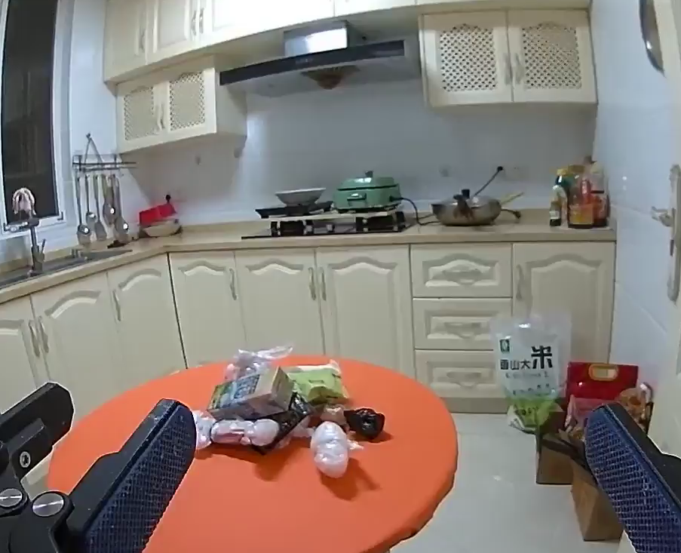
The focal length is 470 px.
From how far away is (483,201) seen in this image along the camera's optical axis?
1935 mm

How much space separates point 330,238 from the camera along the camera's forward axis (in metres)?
1.954

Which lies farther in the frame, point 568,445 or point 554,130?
point 554,130

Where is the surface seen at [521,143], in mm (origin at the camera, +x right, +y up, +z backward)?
(866, 648, -2072)

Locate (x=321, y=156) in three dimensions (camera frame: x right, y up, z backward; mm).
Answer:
(-106, 630, -2403)

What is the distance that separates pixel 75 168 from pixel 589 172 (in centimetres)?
255.8

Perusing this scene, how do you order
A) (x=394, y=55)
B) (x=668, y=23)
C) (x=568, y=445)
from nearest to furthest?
1. (x=668, y=23)
2. (x=568, y=445)
3. (x=394, y=55)

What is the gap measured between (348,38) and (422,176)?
77.7 centimetres

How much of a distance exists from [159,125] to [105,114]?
1.375 ft

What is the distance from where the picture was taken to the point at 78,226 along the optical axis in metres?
2.266

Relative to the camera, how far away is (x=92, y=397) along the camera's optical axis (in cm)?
170.4

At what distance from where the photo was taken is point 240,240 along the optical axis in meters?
2.094

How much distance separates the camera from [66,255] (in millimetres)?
2114

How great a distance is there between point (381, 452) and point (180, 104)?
7.574 feet

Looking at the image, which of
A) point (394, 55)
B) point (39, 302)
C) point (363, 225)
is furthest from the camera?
point (363, 225)

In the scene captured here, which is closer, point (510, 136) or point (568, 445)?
point (568, 445)

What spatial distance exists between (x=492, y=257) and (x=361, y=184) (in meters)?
0.652

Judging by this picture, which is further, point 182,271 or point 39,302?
point 182,271

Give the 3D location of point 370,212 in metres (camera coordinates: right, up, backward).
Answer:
(0.129, 0.278, -2.008)

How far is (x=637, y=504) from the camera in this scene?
79 mm

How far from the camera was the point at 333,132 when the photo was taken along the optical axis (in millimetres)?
2354

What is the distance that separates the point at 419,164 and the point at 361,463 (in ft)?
6.343

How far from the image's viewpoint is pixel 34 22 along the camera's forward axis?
188.9 cm
